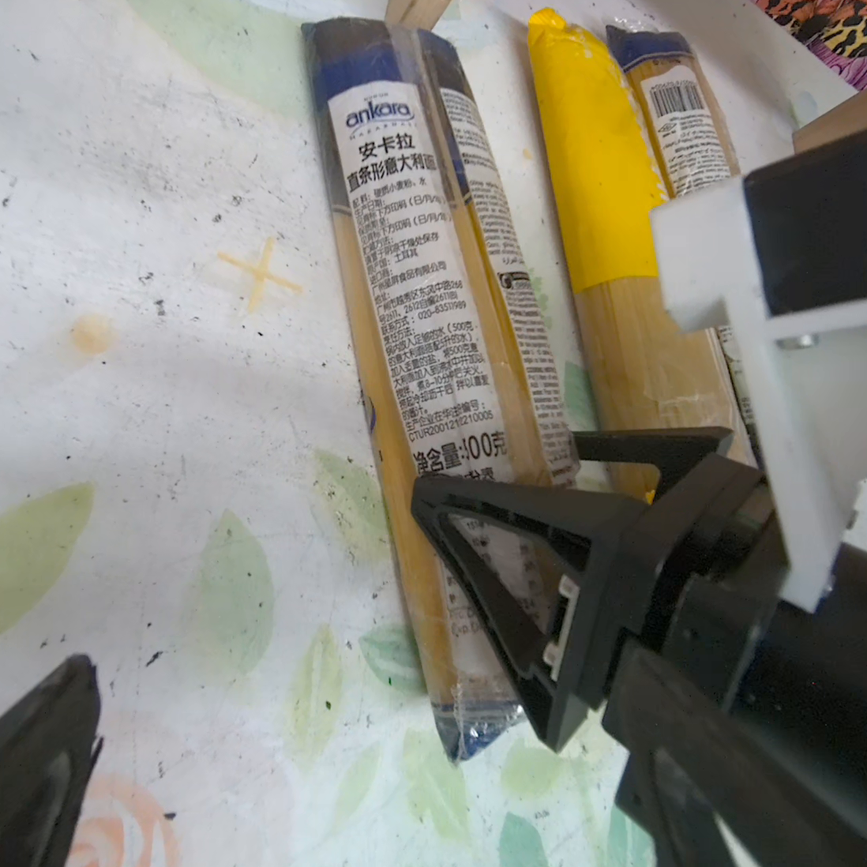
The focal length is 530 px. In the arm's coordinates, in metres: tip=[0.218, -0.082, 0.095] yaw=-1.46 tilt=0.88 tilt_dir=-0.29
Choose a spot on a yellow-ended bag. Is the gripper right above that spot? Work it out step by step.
Yellow-ended bag: at (602, 174)
Spot straight below the gripper: (240, 643)
Error right in the image: about 0.166 m
Error up in the image: about 0.202 m
Image right, in the arm's axes = (cos(yaw), sin(yaw)) = (cos(-1.46), sin(-1.46)) = (0.111, -0.994)
Image up, in the arm's axes = (-sin(yaw), cos(yaw)) = (0.994, 0.111)
Move = error right * image right + error up * image up = 0.166 * (0.111, -0.994) + 0.202 * (0.994, 0.111) = (0.219, -0.143) m
Target = tip + move = (0.218, -0.082) + (0.219, -0.143) = (0.437, -0.225) m
Distance to move = sqrt(0.219^2 + (-0.143)^2) = 0.262 m
Lined up (within 0.02 m)? 0.262 >= 0.02, so no
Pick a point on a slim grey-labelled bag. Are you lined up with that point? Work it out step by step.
Slim grey-labelled bag: at (684, 123)
Spot straight below the gripper: (240, 643)
Error right in the image: about 0.247 m
Error up in the image: about 0.263 m
Image right, in the arm's axes = (cos(yaw), sin(yaw)) = (cos(-1.46), sin(-1.46)) = (0.111, -0.994)
Image up, in the arm's axes = (-sin(yaw), cos(yaw)) = (0.994, 0.111)
Move = error right * image right + error up * image up = 0.247 * (0.111, -0.994) + 0.263 * (0.994, 0.111) = (0.289, -0.216) m
Target = tip + move = (0.218, -0.082) + (0.289, -0.216) = (0.507, -0.298) m
Distance to move = sqrt(0.289^2 + (-0.216)^2) = 0.361 m
Lined up (within 0.02 m)? 0.361 >= 0.02, so no
